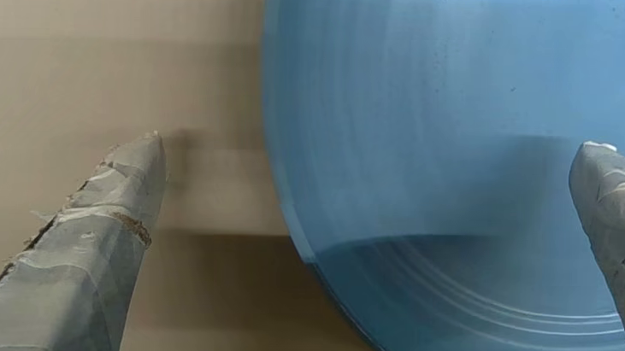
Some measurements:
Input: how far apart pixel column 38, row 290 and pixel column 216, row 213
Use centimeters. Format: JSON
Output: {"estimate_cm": 5.9}
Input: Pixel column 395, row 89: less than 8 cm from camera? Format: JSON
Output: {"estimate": false}
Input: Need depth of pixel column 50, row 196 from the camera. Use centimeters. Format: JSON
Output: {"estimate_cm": 14.1}
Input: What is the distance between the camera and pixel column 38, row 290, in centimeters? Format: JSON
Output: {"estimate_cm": 9.2}
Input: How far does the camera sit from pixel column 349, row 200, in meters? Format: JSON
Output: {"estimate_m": 0.144}
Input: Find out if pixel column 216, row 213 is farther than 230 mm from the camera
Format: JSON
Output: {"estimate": false}
